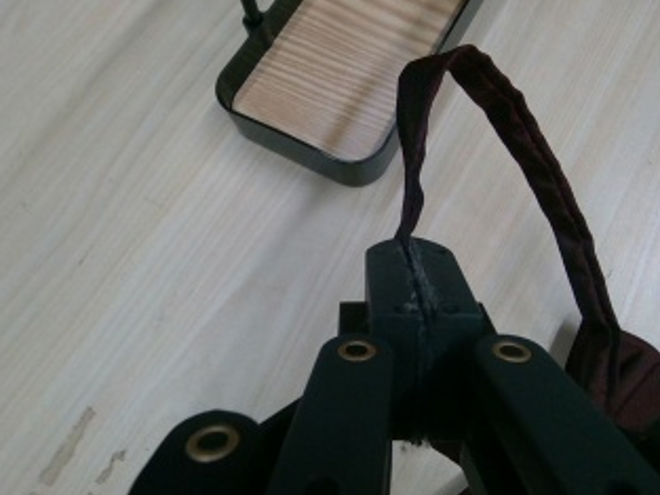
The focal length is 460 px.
* **distance between the spot at x=642, y=192 and the spot at x=146, y=87 (mm):** 291
* **the spot at x=140, y=291–the spot at x=53, y=32 distance (mm):** 190
* **d(the spot at x=648, y=171, the spot at x=32, y=196) (mm):** 344
